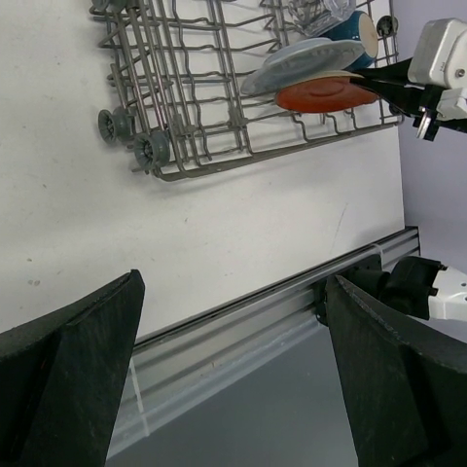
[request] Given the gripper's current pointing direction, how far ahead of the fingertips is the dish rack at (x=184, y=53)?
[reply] 0.340 metres.
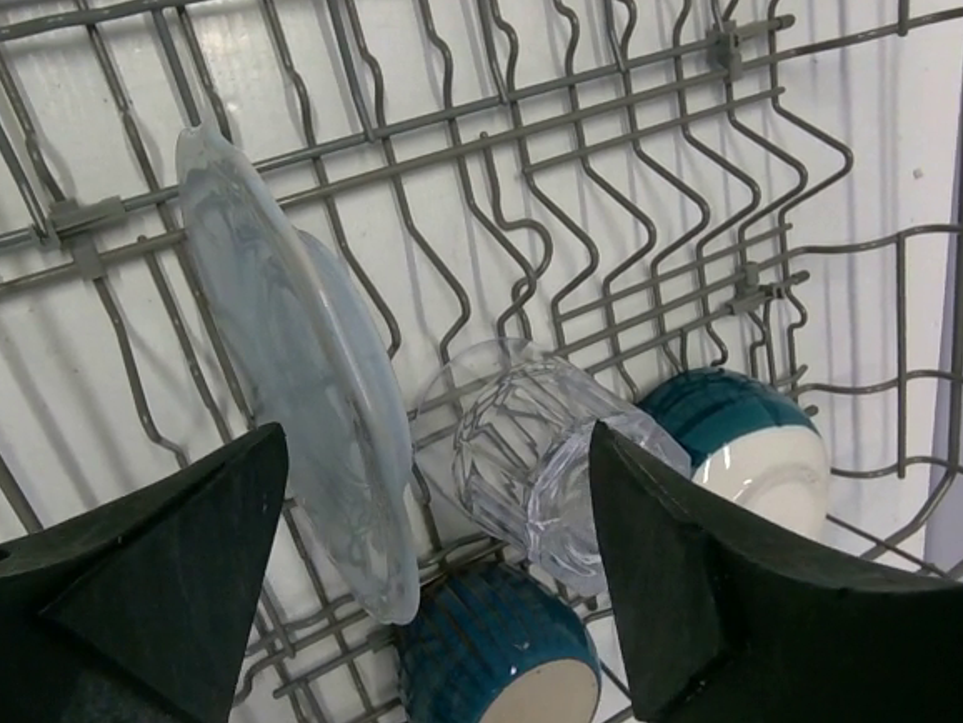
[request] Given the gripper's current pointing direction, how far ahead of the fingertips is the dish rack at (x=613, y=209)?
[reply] 0.169 metres.
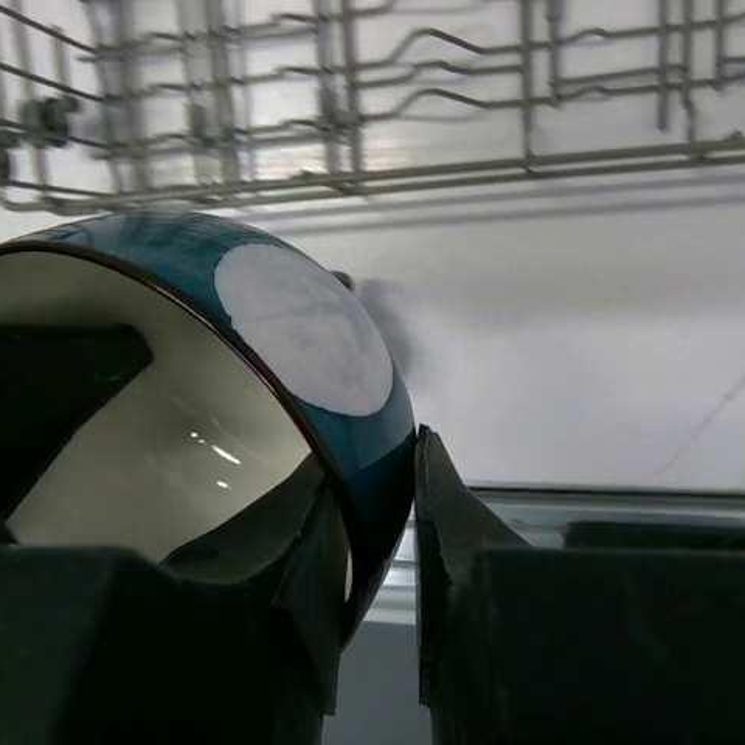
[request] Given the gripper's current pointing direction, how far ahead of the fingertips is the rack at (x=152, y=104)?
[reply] 0.280 metres.
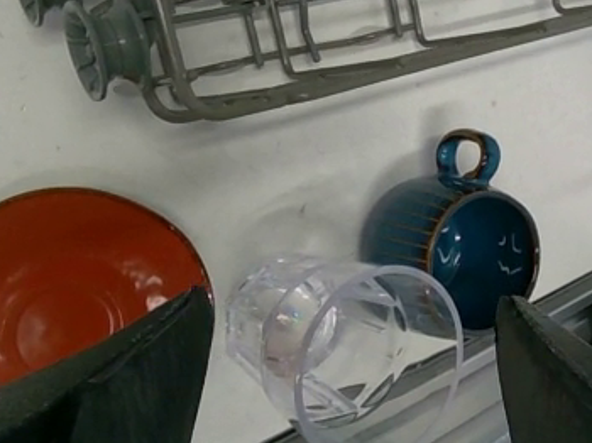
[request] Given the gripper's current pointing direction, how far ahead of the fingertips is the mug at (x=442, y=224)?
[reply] 0.120 metres.
